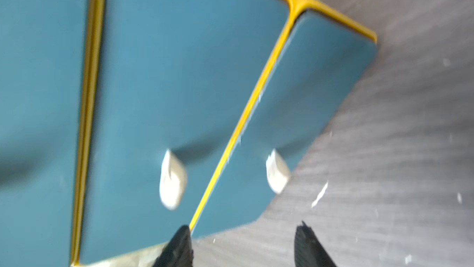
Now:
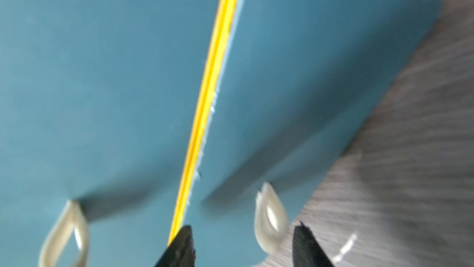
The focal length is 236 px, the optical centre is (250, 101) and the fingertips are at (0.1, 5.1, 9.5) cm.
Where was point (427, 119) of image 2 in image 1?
[369, 109]
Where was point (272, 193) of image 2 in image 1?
[278, 157]
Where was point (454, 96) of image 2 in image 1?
[384, 96]
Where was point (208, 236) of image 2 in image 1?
[225, 197]
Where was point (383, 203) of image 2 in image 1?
[344, 162]
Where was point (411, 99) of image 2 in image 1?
[361, 99]
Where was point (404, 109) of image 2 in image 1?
[357, 104]
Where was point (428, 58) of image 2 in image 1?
[370, 75]
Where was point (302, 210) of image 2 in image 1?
[288, 175]
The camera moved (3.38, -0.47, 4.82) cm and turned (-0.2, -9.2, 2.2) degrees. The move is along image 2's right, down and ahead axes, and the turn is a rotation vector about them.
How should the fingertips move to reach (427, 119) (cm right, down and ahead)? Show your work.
In image 1: (369, 109)
Lens distortion: small, but non-square pixels can throw off triangulation
Estimated depth ~ 8.2 cm
Right of the camera = (x - centre x) * depth / focal length = (427 - 250) * 8.2 / 236 = 6.1 cm
Down from the camera = (y - centre y) * depth / focal length = (119 - 101) * 8.2 / 236 = 0.6 cm
Offset = (right, down, depth) - fingertips = (6.1, 0.6, 8.2) - (0.1, 5.1, 9.5) = (6.0, -4.5, -1.3) cm
Between the fingers? no
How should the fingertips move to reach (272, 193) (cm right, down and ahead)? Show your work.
In image 1: (278, 157)
Lens distortion: small
Corrected for the turn = (278, 157) rotated by (0.2, 9.2, -2.2) degrees = (320, 156)
Parallax in x = 320 - 272 = 48 px
Pixels from centre = 320 - 250 = 70 px
Depth = (focal length * move right - pixels from centre * move ahead) / parallax = (236 * 3.38 - 70 * 4.82) / 48 = (797.68 - 337.4) / 48 = 460.28 / 48 = 9.6 cm
Right of the camera ~ 0.9 cm
Down from the camera ~ 3.5 cm
Offset = (right, down, depth) - fingertips = (0.9, 3.5, 9.6) - (0.1, 5.1, 9.5) = (0.8, -1.6, 0.1) cm
Between the fingers? maybe
